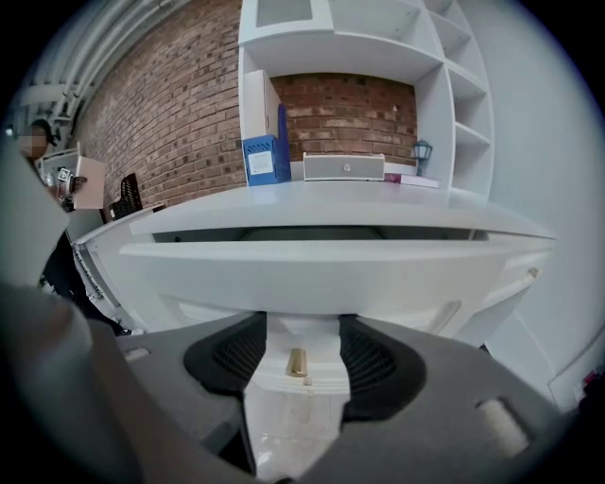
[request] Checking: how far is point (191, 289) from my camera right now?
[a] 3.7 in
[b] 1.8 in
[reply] [a]
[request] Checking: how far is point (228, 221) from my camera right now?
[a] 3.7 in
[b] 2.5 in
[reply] [a]
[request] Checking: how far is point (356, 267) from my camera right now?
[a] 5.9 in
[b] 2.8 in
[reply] [b]
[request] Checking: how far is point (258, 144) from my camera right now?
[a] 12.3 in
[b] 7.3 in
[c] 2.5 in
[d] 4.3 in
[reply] [a]
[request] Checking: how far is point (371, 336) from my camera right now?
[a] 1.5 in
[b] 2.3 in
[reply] [b]
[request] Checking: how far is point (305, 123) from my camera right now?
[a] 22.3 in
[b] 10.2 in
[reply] [a]
